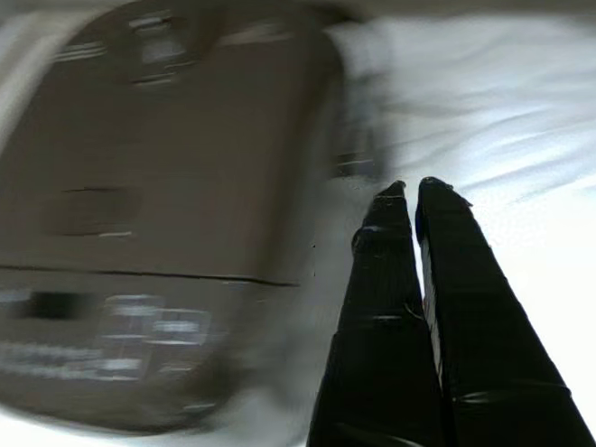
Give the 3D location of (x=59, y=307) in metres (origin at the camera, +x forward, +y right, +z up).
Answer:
(0.335, -0.128, -0.046)

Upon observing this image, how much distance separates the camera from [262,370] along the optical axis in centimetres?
31.4

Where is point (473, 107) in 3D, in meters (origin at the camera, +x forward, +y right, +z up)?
(0.567, 0.176, 0.117)

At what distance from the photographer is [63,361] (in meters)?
0.317

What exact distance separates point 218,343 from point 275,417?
9.4 cm

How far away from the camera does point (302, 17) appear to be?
0.399 metres

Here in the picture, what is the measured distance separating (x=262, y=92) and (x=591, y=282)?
274 mm

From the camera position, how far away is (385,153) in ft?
1.886

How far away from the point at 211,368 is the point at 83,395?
0.068 metres

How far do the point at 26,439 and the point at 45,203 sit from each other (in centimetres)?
23.4

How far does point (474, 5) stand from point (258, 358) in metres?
0.508

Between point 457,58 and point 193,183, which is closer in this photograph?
point 193,183

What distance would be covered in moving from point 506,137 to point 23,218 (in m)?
0.401

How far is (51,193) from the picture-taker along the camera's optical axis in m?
0.379

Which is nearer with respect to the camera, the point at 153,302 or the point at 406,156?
the point at 153,302

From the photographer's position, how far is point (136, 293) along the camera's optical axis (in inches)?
12.52

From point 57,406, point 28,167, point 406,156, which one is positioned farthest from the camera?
point 406,156

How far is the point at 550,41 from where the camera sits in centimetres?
57.0

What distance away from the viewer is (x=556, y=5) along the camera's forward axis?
0.593 metres

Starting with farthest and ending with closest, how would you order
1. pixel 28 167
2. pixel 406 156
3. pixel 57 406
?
pixel 406 156 > pixel 28 167 > pixel 57 406

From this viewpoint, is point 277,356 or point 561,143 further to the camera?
point 561,143

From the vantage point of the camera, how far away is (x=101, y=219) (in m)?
0.352

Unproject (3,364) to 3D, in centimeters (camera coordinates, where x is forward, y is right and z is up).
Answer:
(33.3, -15.6, -7.5)
